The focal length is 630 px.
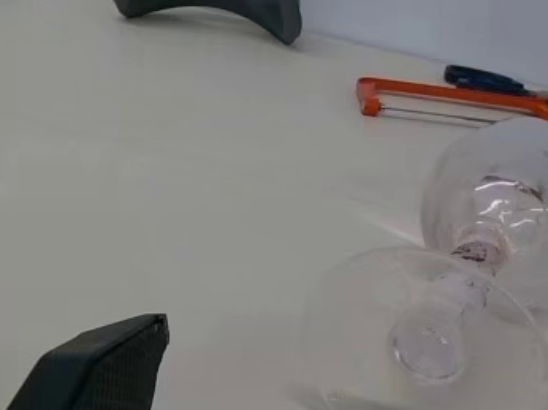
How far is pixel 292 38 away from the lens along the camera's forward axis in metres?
0.622

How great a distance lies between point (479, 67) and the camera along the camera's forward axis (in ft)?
2.289

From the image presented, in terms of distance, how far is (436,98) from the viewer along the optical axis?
1.802 ft

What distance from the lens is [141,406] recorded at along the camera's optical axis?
90 mm

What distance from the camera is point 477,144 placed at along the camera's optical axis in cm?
25.5

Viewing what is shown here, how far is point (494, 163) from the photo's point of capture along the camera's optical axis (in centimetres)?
24.6

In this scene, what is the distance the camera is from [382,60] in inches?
25.51

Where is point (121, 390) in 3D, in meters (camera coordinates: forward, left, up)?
(0.081, 0.020, -0.024)

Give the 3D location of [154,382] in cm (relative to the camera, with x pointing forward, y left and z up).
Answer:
(9.6, 1.9, -2.8)

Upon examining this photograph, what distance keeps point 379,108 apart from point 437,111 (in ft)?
0.229

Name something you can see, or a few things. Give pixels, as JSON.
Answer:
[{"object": "wine glass", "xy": [449, 345]}]

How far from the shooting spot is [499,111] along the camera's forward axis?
1.845ft
